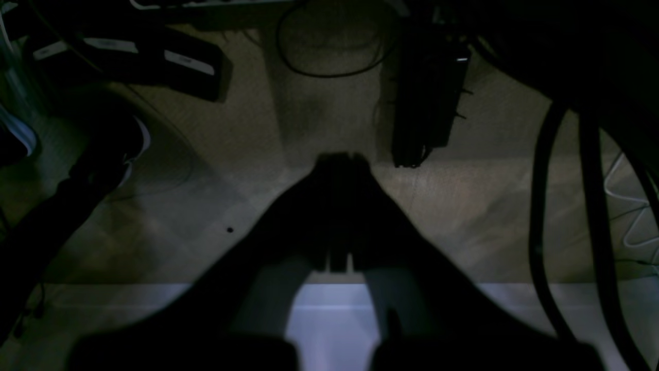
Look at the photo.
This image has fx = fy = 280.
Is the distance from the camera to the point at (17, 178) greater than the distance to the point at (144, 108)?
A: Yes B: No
A
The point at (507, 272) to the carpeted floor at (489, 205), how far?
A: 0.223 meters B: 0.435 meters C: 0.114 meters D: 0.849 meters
B
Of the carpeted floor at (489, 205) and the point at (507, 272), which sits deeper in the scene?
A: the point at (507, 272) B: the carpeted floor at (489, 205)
A
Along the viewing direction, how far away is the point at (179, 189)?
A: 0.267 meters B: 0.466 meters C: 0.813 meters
C
